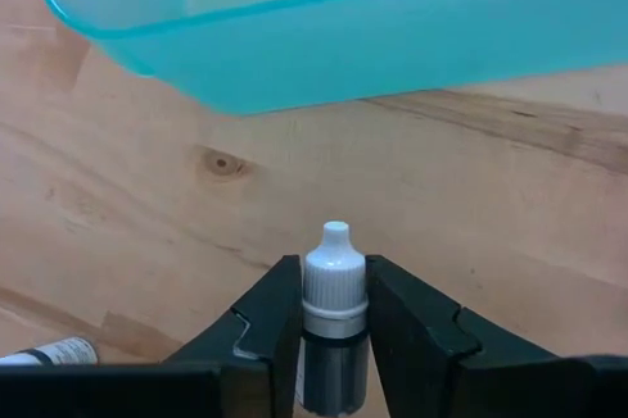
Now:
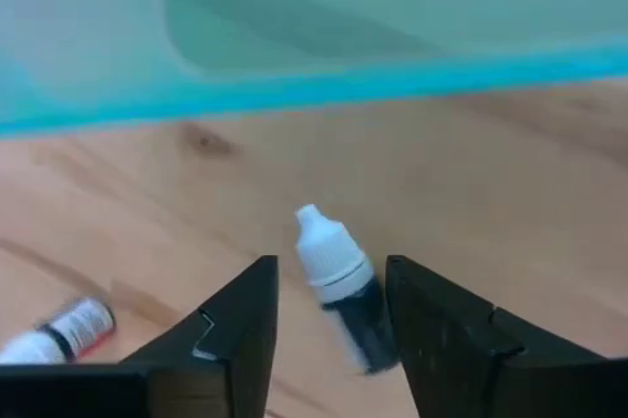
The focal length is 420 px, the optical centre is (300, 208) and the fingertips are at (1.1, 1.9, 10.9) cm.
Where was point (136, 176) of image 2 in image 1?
[151, 199]
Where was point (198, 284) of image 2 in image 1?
[204, 305]
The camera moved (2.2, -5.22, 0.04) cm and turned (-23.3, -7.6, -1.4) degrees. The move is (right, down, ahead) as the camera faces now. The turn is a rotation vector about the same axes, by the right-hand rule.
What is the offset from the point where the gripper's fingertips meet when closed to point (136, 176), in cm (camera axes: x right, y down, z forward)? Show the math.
Match in image 1: (151, 199)
Lens distortion: small
Corrected for the turn = (151, 199) rotated by (23.3, 7.6, 1.4) degrees = (203, 17)
Disparity in y = 17 - 176 = -159 px
Pixels from centre = 17 - 208 = -191 px
Depth = (focal length * move down - pixels from centre * move ahead) / disparity = (420 * (-5.22) - (-191) * 0.04) / (-159) = (-2192.4 - (-7.64)) / (-159) = -2184.76 / (-159) = 13.7 cm
Right of the camera = (x - centre x) * depth / focal length = (136 - 300) * 13.7 / 420 = -5.3 cm
Down from the camera = (y - centre y) * depth / focal length = (176 - 208) * 13.7 / 420 = -1.0 cm
From the fingertips = (right, down, depth) - fingertips = (-5.3, -1.0, 13.7) - (1.1, 1.9, 10.9) = (-6.4, -2.9, 2.8) cm
Between the fingers? no
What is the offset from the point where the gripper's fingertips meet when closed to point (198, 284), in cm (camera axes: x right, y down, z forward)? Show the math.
Match in image 1: (204, 305)
Lens distortion: small
Corrected for the turn = (204, 305) rotated by (23.3, 7.6, 1.4) degrees = (262, 130)
Disparity in y = 130 - 284 = -154 px
Pixels from centre = 130 - 208 = -78 px
Depth = (focal length * move down - pixels from centre * move ahead) / disparity = (420 * (-5.22) - (-78) * 0.04) / (-154) = (-2192.4 - (-3.12)) / (-154) = -2189.28 / (-154) = 14.2 cm
Right of the camera = (x - centre x) * depth / focal length = (198 - 300) * 14.2 / 420 = -3.4 cm
Down from the camera = (y - centre y) * depth / focal length = (284 - 208) * 14.2 / 420 = 2.6 cm
From the fingertips = (right, down, depth) - fingertips = (-3.4, 2.6, 14.2) - (1.1, 1.9, 10.9) = (-4.5, 0.7, 3.3) cm
Between the fingers? no
